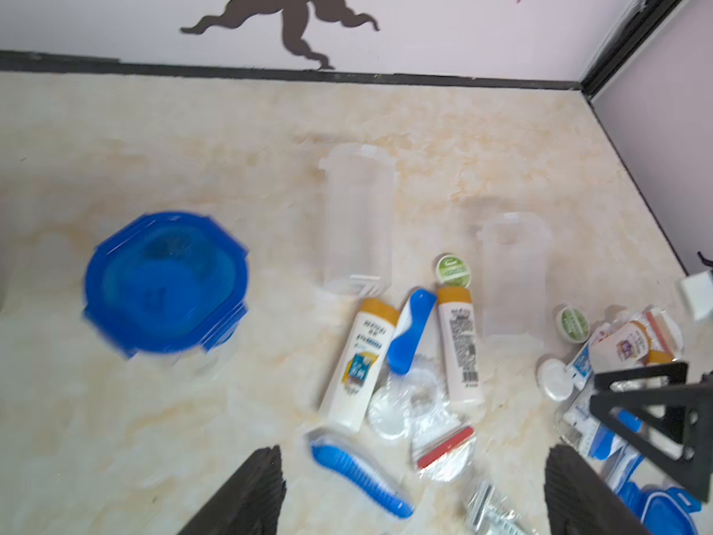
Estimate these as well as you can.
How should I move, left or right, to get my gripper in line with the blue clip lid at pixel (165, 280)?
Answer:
Left for the blue clip lid at pixel (165, 280).
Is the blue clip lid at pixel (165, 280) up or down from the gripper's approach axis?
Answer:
The gripper should go down.
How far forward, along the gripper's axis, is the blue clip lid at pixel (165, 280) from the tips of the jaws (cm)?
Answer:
13.9 centimeters forward.
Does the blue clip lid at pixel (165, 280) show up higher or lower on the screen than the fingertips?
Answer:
In the image, the blue clip lid at pixel (165, 280) appears higher than the fingertips.
